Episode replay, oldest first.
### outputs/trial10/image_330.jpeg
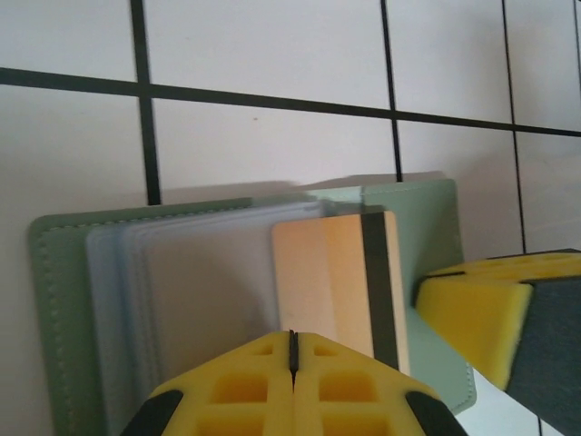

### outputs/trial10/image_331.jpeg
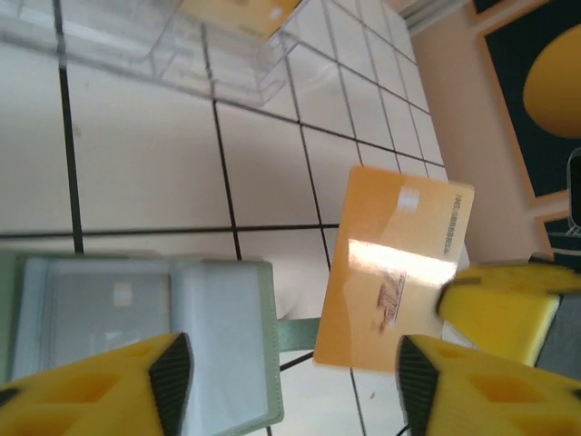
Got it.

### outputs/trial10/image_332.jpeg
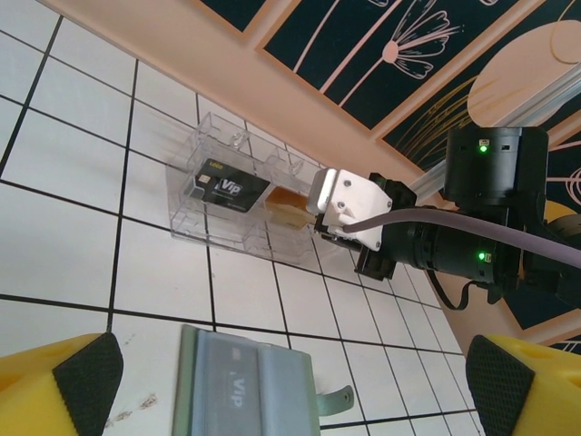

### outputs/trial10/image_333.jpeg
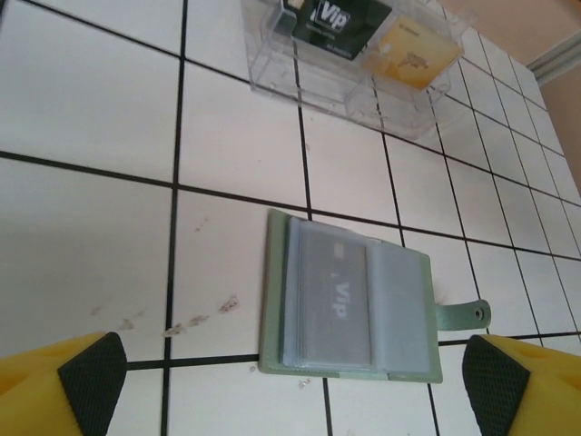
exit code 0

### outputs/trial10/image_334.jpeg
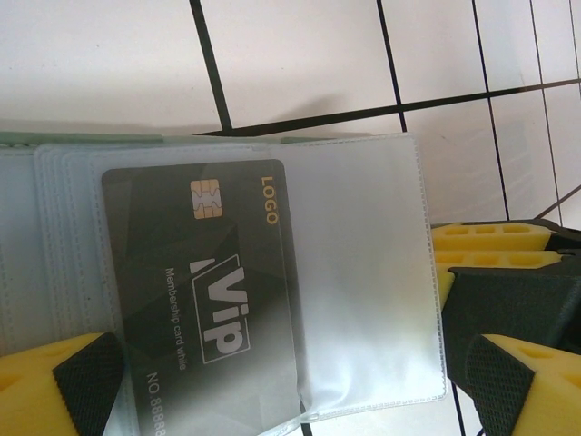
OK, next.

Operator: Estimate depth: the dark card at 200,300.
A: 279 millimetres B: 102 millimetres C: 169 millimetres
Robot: B
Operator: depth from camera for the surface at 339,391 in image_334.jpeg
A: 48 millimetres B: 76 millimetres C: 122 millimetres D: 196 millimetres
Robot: C
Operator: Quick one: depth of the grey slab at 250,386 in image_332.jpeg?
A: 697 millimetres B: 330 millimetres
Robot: B
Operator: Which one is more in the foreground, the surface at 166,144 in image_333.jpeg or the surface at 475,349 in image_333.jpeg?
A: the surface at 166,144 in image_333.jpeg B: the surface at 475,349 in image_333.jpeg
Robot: B
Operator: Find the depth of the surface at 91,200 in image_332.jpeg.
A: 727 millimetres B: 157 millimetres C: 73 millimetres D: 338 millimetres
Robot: D
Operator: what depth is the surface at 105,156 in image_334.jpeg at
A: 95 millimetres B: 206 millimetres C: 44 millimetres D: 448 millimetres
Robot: A
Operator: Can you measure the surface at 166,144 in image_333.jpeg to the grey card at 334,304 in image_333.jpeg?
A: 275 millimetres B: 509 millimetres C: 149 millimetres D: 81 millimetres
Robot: C
